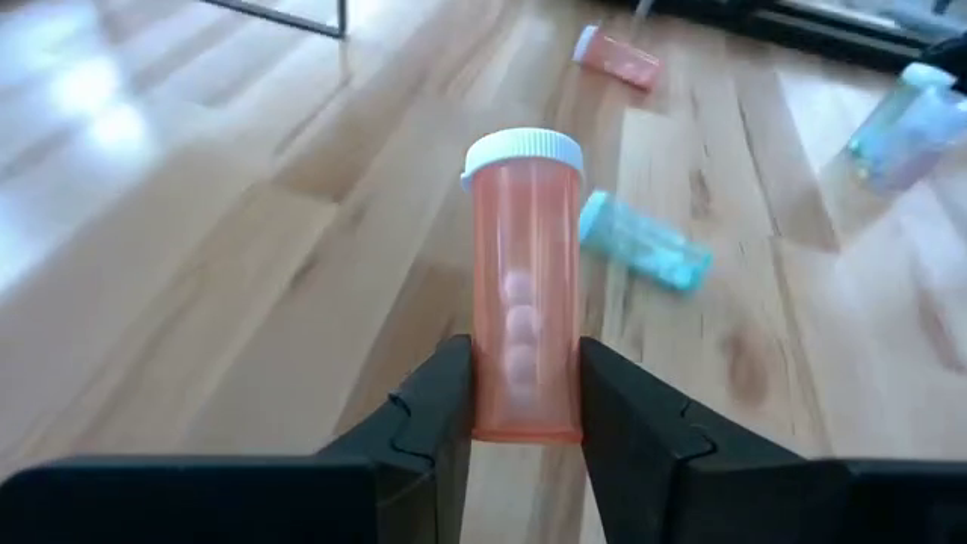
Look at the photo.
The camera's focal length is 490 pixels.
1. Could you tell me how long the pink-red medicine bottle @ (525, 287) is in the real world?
About 0.066 meters
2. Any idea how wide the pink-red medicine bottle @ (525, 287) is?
About 0.022 meters
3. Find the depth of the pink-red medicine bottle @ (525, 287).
About 0.099 meters
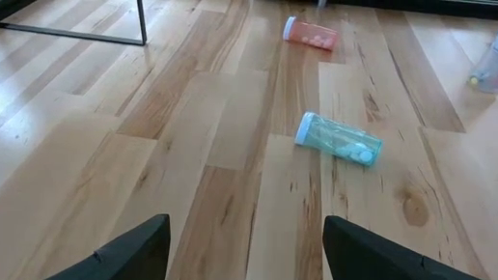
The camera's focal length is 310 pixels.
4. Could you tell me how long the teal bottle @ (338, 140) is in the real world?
About 0.064 meters
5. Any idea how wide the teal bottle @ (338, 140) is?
About 0.025 meters
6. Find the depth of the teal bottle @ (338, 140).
About 0.242 meters
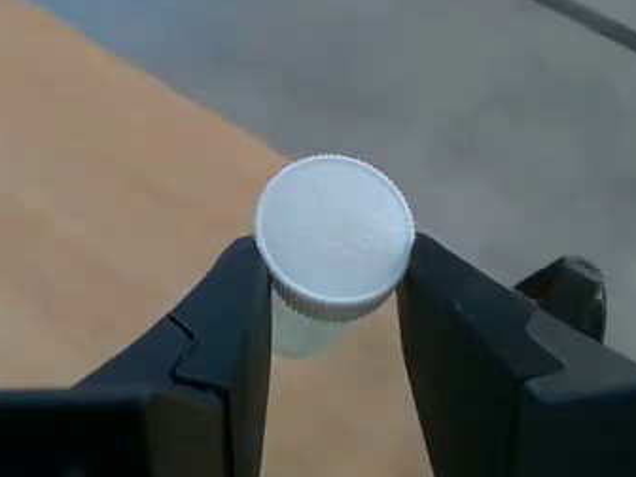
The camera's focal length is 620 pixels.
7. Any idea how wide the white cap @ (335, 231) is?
About 0.025 meters
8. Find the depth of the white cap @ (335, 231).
About 0.097 meters
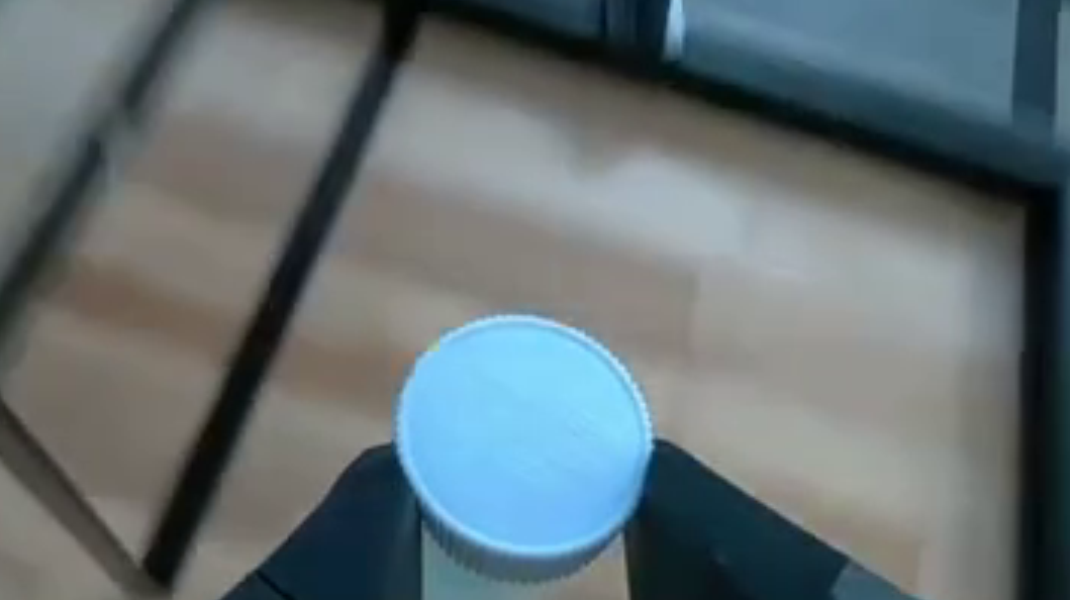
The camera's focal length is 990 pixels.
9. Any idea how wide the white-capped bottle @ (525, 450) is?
About 0.024 meters
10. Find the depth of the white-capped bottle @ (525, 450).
About 0.096 meters
